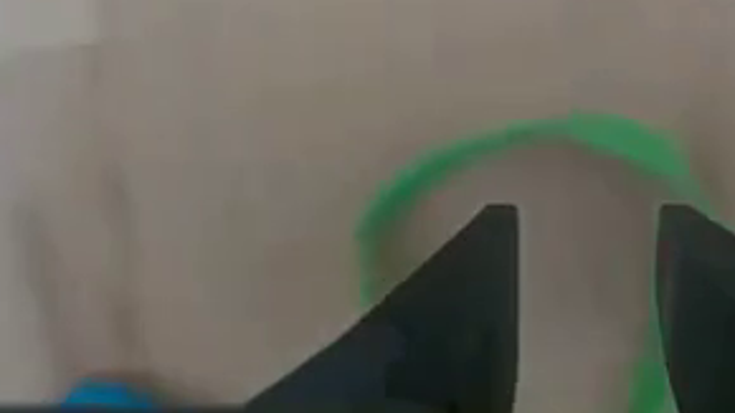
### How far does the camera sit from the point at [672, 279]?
9.6 cm

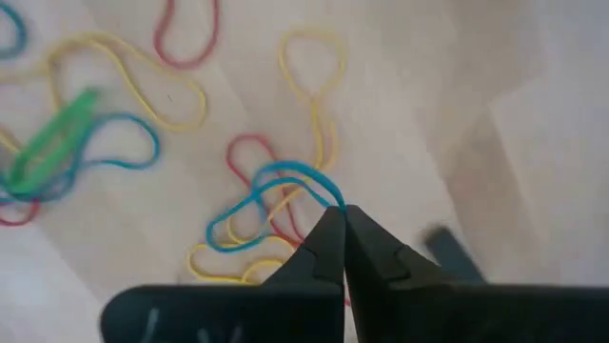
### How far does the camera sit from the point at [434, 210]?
21.8 cm

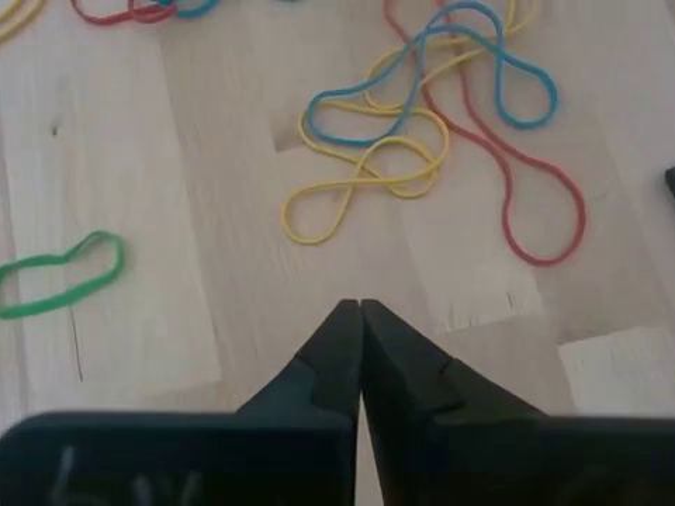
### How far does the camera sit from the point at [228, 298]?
20.5 cm

